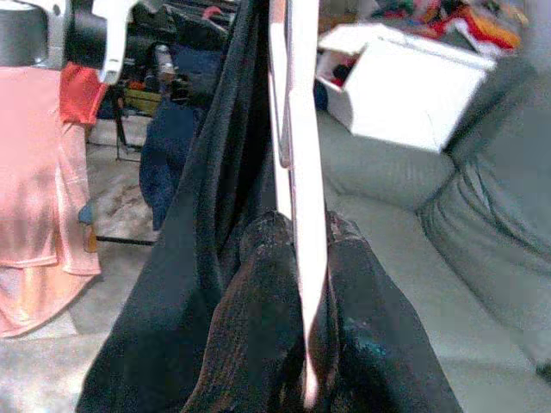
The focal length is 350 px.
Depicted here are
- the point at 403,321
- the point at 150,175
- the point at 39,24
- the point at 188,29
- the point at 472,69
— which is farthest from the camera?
the point at 472,69

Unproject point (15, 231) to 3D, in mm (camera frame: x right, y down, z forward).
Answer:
(-594, 61, 778)

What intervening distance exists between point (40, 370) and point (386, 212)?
99.3 centimetres

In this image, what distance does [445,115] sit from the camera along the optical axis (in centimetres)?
107.0

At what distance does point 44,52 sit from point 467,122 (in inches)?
46.53

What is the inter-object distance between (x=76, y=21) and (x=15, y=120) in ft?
1.756

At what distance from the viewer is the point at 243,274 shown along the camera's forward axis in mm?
66

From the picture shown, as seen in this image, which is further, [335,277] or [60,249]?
[60,249]

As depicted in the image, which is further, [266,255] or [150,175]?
[150,175]

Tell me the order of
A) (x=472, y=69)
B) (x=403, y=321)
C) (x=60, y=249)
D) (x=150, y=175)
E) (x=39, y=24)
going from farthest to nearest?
(x=472, y=69)
(x=60, y=249)
(x=150, y=175)
(x=39, y=24)
(x=403, y=321)

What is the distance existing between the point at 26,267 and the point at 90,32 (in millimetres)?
776

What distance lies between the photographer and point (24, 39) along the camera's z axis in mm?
222

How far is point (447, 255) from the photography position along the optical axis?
0.878 m

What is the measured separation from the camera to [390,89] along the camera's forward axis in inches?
39.97

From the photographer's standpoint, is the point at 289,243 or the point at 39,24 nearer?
the point at 289,243

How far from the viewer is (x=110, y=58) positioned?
9.99 inches

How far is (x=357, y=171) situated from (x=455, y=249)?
33.6cm

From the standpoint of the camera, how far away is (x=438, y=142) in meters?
1.111

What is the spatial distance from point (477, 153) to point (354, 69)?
16.72 inches

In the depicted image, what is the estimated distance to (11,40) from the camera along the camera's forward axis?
8.60 inches

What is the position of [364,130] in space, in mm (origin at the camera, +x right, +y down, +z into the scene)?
(273, -231, 1066)

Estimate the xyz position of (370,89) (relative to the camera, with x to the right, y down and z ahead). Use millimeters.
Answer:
(277, -339, 1010)

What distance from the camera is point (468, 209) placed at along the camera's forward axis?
0.885 m
